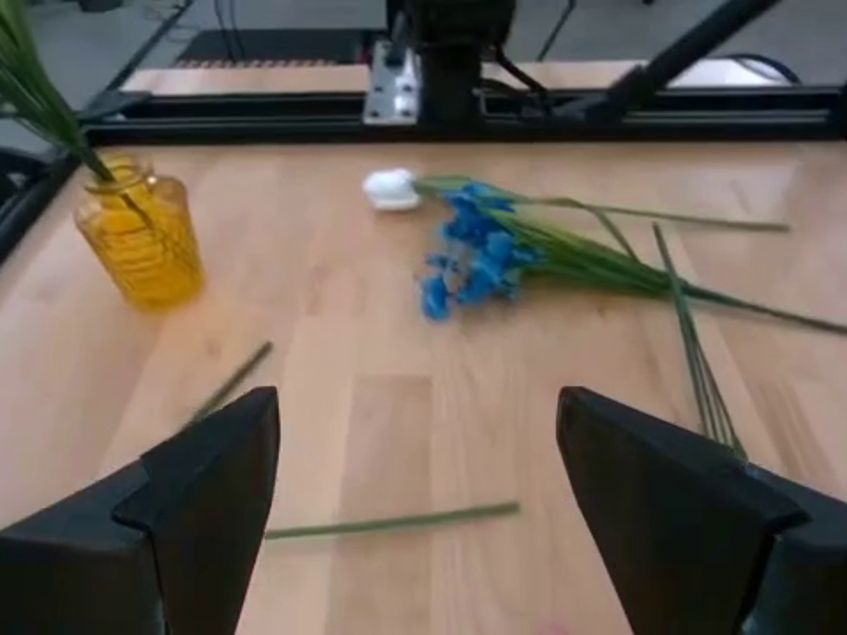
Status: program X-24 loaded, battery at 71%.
find the forward offset of the blue sprig near <470, 265> from the fingertips along the approach axis
=> about 0.29 m
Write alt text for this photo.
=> A gripper is poised over a wooden table with blue and white flowers, loose green stems and a yellow glass vase.
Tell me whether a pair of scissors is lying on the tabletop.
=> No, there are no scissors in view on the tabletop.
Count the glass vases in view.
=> There is one glass vase.
Ignoring left-right and up-down, how far ahead of the fingers along the gripper's pointing direction is the yellow vase near <138, 231>?
=> about 0.27 m
Could you tell me how far to the left or right the yellow vase near <138, 231> is from the fingers?
=> left by 0.16 m
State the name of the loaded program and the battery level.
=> X-24, with the battery at 71%
